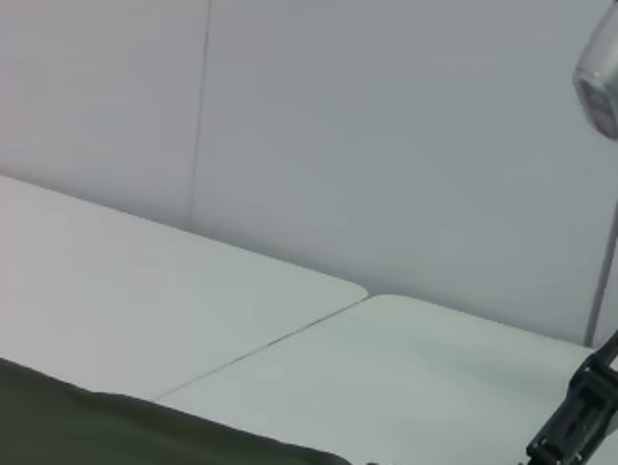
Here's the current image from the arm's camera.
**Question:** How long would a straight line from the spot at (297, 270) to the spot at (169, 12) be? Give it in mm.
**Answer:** It comes to 250 millimetres.

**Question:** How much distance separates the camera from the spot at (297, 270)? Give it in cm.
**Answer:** Depth: 99.5 centimetres.

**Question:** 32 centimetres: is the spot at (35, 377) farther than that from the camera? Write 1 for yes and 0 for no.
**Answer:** 1

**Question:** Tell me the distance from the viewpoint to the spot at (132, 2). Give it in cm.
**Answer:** It's roughly 104.9 centimetres from the lens.

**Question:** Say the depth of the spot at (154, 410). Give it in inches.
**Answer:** It's about 26.2 inches away.

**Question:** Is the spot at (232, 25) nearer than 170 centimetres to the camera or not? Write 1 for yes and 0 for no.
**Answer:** 1

